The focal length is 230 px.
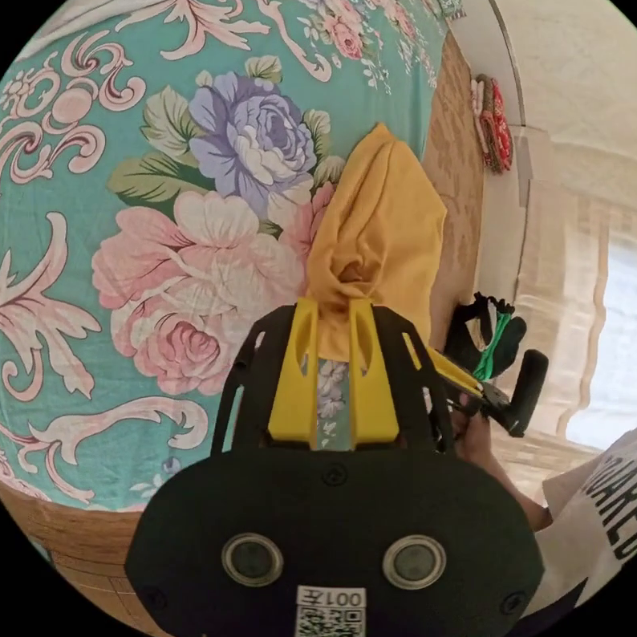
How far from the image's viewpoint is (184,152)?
97 mm

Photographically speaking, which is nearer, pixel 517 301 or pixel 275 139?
pixel 275 139

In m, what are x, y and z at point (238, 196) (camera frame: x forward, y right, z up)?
(0.129, -0.054, 0.078)

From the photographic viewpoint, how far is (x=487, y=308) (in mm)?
621

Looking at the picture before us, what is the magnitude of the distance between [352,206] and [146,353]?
7.95 inches

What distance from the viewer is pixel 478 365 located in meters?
0.64

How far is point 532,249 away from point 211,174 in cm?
137.7

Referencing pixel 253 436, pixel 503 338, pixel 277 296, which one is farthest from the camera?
pixel 503 338

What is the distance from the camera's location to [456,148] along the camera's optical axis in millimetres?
479

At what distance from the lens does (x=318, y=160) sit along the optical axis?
0.16m

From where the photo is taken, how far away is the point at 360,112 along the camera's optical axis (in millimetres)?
183

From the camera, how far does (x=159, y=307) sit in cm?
11.0

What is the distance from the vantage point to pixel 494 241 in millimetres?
899

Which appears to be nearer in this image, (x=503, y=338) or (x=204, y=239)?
(x=204, y=239)

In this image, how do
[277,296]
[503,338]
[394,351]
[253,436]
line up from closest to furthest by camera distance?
1. [253,436]
2. [394,351]
3. [277,296]
4. [503,338]

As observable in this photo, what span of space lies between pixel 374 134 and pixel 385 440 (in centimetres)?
28.3

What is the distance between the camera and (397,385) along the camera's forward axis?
75 millimetres

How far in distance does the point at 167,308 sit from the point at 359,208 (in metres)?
0.18

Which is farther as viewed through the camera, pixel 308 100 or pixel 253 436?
pixel 308 100

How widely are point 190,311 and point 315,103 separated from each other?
0.20 metres

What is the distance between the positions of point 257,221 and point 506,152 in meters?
1.46

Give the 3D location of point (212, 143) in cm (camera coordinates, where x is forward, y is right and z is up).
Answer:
(10.5, -6.9, 10.7)

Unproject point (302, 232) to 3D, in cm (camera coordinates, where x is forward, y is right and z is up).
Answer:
(17.3, -1.3, 6.9)
